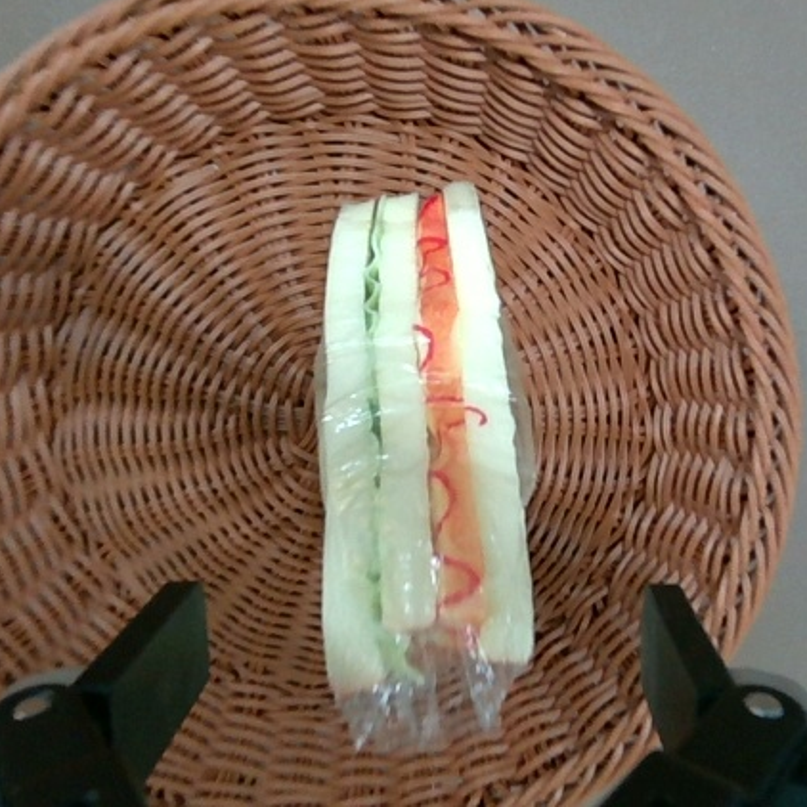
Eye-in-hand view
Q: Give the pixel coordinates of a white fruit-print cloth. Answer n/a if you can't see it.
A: n/a
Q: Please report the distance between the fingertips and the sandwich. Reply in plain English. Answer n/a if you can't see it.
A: The separation between the fingertips and the sandwich measures 3.2 cm.
